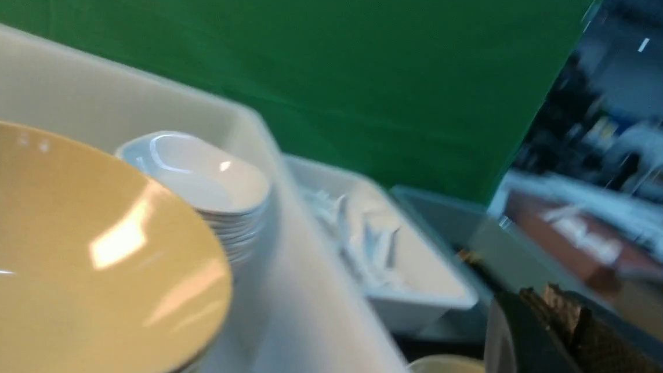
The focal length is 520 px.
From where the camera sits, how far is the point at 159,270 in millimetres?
348

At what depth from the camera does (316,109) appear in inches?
29.52

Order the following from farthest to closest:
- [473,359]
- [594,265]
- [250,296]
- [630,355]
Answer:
[594,265]
[473,359]
[250,296]
[630,355]

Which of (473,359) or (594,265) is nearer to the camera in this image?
(473,359)

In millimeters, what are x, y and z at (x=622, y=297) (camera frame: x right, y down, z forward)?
(511, 196, 915)

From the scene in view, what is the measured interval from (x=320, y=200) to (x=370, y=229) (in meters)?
0.083

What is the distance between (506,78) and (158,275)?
2.148 feet

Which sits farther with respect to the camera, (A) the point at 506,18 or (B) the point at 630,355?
(A) the point at 506,18

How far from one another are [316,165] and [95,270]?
0.444m

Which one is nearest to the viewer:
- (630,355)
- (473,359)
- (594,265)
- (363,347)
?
(630,355)

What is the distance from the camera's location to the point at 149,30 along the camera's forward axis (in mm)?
634

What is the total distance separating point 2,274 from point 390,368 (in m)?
0.253

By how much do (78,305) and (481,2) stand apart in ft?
2.124

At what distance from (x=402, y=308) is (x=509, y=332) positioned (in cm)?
47.8

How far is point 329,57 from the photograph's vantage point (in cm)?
71.7

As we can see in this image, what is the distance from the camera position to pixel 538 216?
3.610ft

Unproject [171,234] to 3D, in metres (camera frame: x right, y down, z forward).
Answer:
(-0.110, 0.033, 0.361)

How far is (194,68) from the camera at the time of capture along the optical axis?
67.1 centimetres

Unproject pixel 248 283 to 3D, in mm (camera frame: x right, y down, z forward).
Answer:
(-78, 91, 490)

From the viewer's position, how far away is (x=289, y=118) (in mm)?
744

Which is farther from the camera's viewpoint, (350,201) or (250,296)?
(350,201)

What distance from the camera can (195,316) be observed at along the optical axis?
30.6 centimetres

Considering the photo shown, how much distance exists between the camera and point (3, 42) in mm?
558
